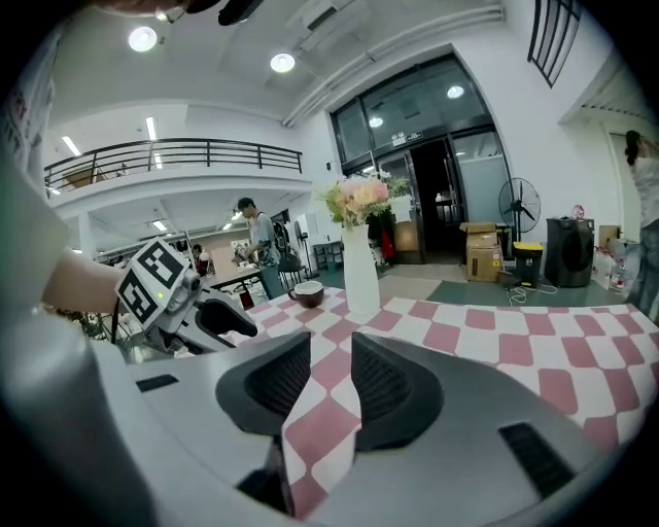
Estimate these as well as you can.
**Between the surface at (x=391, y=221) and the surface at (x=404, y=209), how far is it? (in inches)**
15.0

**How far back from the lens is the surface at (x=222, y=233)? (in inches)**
160.0

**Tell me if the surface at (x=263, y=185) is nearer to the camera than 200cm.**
nope

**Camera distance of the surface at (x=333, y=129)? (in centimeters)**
337.0

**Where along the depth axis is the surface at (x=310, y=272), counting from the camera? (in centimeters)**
391.6

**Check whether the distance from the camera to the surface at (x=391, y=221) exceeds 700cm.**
nope

